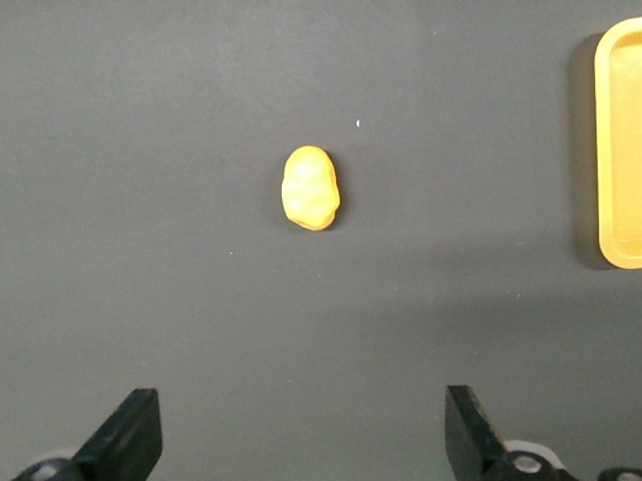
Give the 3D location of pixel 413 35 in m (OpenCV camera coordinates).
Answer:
(0.102, -0.224, 0.527)

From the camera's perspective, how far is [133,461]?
134mm

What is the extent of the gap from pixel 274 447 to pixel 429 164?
0.422 meters

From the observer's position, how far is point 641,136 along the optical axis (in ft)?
1.711

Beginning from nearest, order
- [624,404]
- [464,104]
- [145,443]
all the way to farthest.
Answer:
[145,443] < [464,104] < [624,404]

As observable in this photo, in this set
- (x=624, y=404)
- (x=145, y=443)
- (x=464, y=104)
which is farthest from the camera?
(x=624, y=404)

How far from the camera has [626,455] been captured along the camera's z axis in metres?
0.612

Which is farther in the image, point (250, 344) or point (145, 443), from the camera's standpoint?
point (250, 344)

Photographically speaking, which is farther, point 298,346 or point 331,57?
point 298,346

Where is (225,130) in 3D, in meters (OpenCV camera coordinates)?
(-0.111, -0.128, 0.572)

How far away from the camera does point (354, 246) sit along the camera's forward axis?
588mm

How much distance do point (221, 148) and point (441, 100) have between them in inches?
10.16

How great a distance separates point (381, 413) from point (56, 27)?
60.9 centimetres

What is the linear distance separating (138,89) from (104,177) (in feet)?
0.378

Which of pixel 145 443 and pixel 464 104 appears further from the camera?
pixel 464 104

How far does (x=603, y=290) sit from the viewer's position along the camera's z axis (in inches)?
22.38

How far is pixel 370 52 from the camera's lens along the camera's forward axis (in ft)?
1.757

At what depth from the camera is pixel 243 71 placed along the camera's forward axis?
55.4 cm

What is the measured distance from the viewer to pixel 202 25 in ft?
1.794

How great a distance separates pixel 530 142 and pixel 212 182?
369 millimetres

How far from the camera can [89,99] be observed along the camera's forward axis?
1.898ft

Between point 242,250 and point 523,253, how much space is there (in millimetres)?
337

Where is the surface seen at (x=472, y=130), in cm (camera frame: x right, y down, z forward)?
(17.0, -12.4, 54.3)
